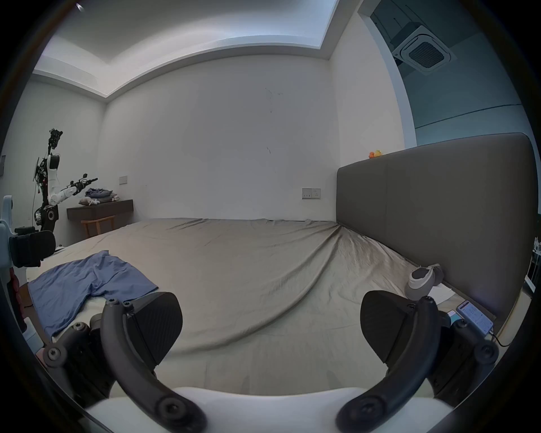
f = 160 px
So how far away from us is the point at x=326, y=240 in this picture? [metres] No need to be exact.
Roughly 0.86 metres.
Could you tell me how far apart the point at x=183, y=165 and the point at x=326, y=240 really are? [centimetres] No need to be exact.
Roughly 143 centimetres.
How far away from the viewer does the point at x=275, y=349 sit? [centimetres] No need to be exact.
Roughly 24 centimetres.
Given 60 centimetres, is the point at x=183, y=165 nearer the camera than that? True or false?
False.
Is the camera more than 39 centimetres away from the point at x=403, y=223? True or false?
True.
